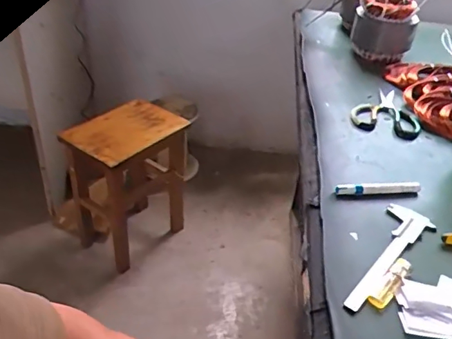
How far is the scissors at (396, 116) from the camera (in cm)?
97.2
